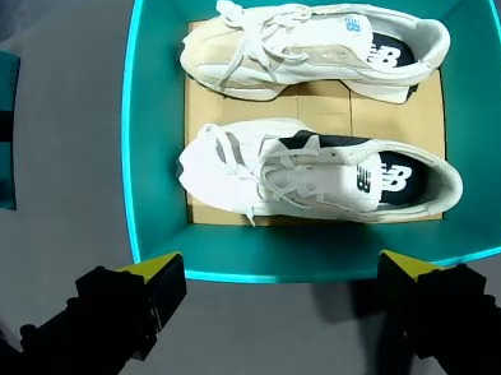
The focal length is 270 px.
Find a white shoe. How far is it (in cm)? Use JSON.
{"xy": [320, 176], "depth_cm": 23.4}
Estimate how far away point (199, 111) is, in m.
0.326
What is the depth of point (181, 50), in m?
0.297
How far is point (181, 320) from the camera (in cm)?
34.2
